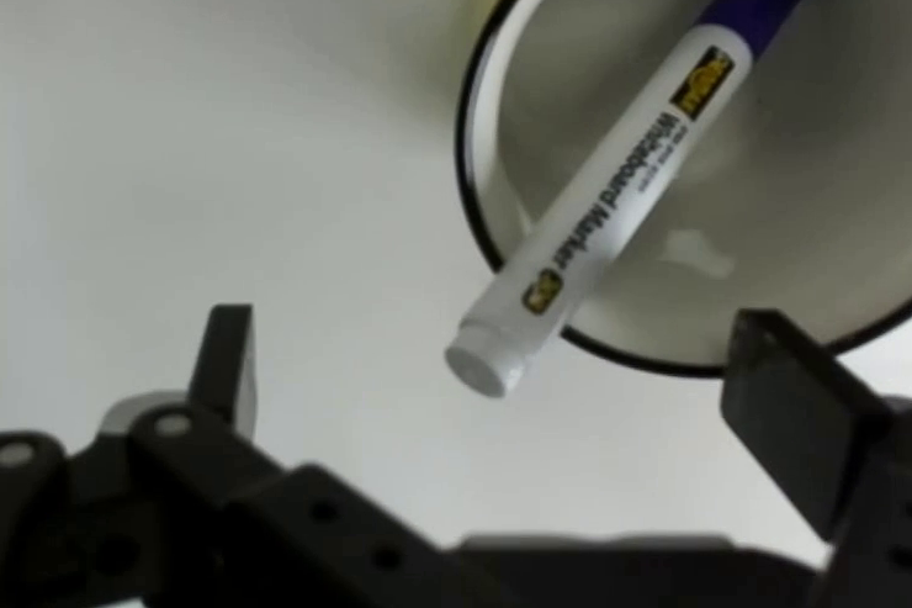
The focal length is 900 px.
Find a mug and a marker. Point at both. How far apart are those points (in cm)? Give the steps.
Mug: pixel (846, 191), depth: about 18.7 cm
Marker: pixel (561, 259), depth: about 16.9 cm
Offset across the image: about 6.5 cm
Depth offset = 18.7 - 16.9 = 1.8 cm
Total distance = sqrt(offset across the image^2 + depth offset^2) = sqrt(6.5^2 + 1.8^2) = 6.7 cm
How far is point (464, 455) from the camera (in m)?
0.299
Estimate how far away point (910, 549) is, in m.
0.086
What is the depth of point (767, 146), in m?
0.218
